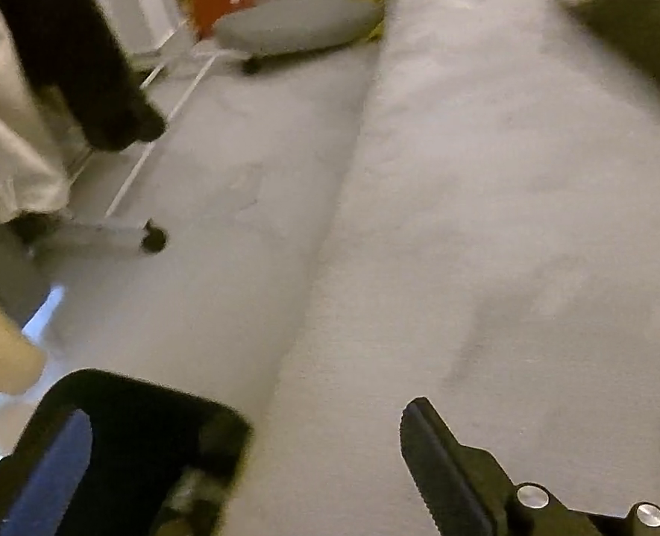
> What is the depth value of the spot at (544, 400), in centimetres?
I'd say 16.0cm.
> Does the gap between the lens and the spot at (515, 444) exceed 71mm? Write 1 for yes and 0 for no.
1
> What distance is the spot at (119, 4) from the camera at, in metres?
I'd estimate 1.037m.
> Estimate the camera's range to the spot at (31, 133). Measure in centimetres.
About 46.6cm.
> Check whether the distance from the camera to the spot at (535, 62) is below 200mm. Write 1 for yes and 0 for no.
0
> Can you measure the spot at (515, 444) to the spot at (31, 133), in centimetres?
Best guess: 58.8cm.
